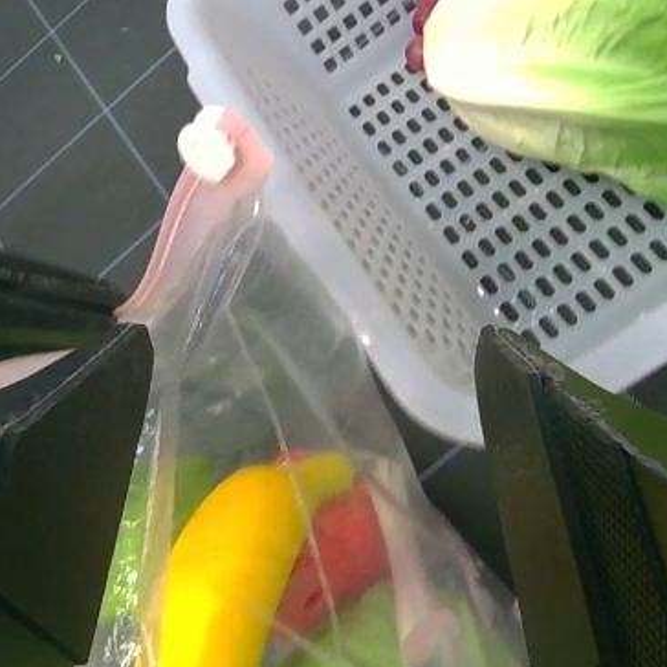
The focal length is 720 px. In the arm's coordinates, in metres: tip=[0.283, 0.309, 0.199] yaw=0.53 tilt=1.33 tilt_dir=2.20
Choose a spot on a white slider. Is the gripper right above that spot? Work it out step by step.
White slider: at (204, 147)
Going straight down, the gripper lands at: (408, 425)
Offset right in the picture ~ -0.024 m
Offset up in the picture ~ 0.049 m
Picture right, in the arm's axes = (cos(yaw), sin(yaw)) = (cos(0.53), sin(0.53)) = (0.863, 0.506)
Picture up, in the arm's axes = (-sin(yaw), cos(yaw)) = (-0.506, 0.863)
Move = offset right * picture right + offset up * picture up = -0.024 * (0.863, 0.506) + 0.049 * (-0.506, 0.863) = (-0.046, 0.030) m
Goal = tip + move = (0.283, 0.309) + (-0.046, 0.030) = (0.237, 0.339) m
Length of the move = sqrt((-0.046)**2 + 0.030**2) = 0.055 m
Lined up (within 0.02 m)? 0.055 >= 0.02, so no
